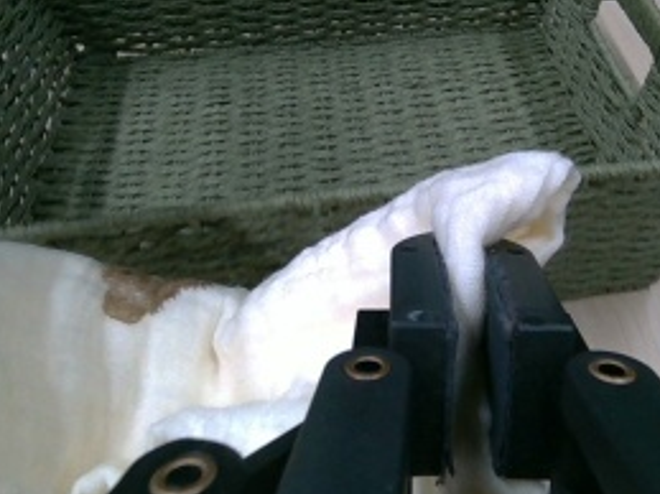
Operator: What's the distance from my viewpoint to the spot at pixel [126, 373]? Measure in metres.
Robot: Roughly 0.125 metres from the viewpoint.
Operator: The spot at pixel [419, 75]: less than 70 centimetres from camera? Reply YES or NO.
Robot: YES
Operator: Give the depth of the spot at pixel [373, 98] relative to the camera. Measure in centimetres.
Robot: The spot at pixel [373, 98] sits about 41.6 centimetres away.
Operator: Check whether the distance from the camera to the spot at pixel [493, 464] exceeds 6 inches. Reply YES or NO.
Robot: NO
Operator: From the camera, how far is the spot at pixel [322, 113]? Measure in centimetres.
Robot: The camera is 41.0 centimetres from the spot at pixel [322, 113].
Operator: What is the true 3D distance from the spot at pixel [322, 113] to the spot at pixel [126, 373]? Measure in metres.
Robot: Roughly 0.314 metres in a straight line.
